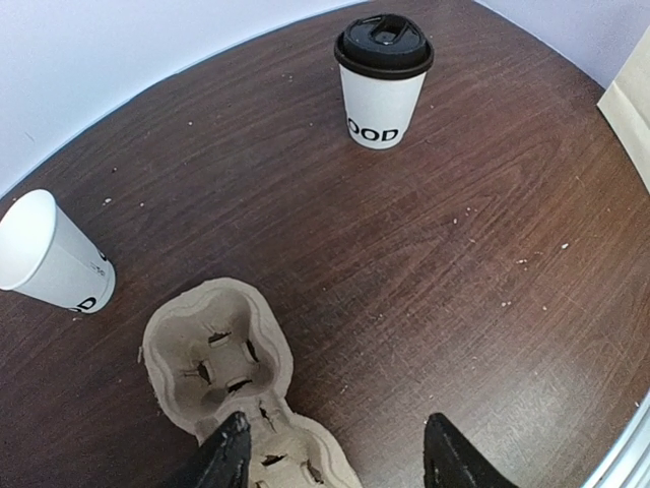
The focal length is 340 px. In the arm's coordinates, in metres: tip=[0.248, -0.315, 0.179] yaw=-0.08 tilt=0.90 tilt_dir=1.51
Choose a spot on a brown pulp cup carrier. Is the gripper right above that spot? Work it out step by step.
Brown pulp cup carrier: at (215, 348)
Going straight down, the gripper lands at: (341, 422)
Gap right in the picture ≈ -0.105 m
Gap up in the picture ≈ 0.055 m
Picture right, in the arm's axes = (cos(yaw), sin(yaw)) = (cos(-0.08), sin(-0.08)) = (0.997, -0.080)
Picture up, in the arm's axes = (-sin(yaw), cos(yaw)) = (0.080, 0.997)
Move = gap right × picture right + gap up × picture up = -0.105 × (0.997, -0.080) + 0.055 × (0.080, 0.997) = (-0.100, 0.063) m
New position = tip + move = (0.248, -0.315) + (-0.100, 0.063) = (0.148, -0.252) m
Length of the move = √((-0.100)² + 0.063²) = 0.118 m
Lined up (within 0.02 m)? 0.118 ≥ 0.02, so no
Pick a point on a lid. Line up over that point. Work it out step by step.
Lid: at (382, 46)
Going straight down, the gripper lands at: (341, 422)
Gap right in the picture ≈ 0.036 m
Gap up in the picture ≈ 0.269 m
Picture right, in the arm's axes = (cos(yaw), sin(yaw)) = (cos(-0.08), sin(-0.08)) = (0.997, -0.080)
Picture up, in the arm's axes = (-sin(yaw), cos(yaw)) = (0.080, 0.997)
Move = gap right × picture right + gap up × picture up = 0.036 × (0.997, -0.080) + 0.269 × (0.080, 0.997) = (0.057, 0.265) m
New position = tip + move = (0.248, -0.315) + (0.057, 0.265) = (0.305, -0.050) m
Length of the move = √(0.057² + 0.265²) = 0.271 m
Lined up before moving (within 0.02 m)? 0.271 ≥ 0.02, so no
